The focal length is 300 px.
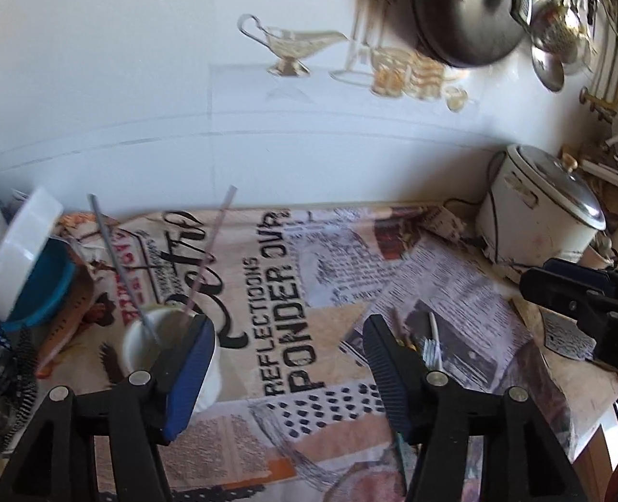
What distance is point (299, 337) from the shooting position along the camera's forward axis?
35.9 centimetres

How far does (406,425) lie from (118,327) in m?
0.372

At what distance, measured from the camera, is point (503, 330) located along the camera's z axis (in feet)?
1.326

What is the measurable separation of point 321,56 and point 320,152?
5.64 inches

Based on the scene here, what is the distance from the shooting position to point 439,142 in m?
0.457

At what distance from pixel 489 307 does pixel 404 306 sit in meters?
0.171

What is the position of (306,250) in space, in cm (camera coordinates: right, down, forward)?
(-0.4, -0.1, 46.8)

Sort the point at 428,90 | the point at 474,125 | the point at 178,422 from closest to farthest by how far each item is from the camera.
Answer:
1. the point at 178,422
2. the point at 428,90
3. the point at 474,125

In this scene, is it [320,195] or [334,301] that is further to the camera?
[320,195]

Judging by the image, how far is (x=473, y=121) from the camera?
0.439m

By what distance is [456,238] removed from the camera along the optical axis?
0.505 meters

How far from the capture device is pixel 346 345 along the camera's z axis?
360mm

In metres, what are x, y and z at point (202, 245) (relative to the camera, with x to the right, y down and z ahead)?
(-0.165, -0.009, 0.439)

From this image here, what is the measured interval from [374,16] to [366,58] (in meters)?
0.063

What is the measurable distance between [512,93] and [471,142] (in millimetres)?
142

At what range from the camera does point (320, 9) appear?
26.5cm

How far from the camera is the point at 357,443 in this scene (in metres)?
0.271

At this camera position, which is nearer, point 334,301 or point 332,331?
point 332,331

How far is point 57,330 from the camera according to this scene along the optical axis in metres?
0.263

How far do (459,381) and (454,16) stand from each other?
46.4 cm

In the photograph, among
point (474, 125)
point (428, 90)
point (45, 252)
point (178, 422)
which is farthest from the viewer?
point (474, 125)

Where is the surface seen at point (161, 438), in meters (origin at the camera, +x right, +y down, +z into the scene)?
(-0.038, 0.050, 0.059)

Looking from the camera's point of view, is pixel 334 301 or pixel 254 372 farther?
pixel 334 301
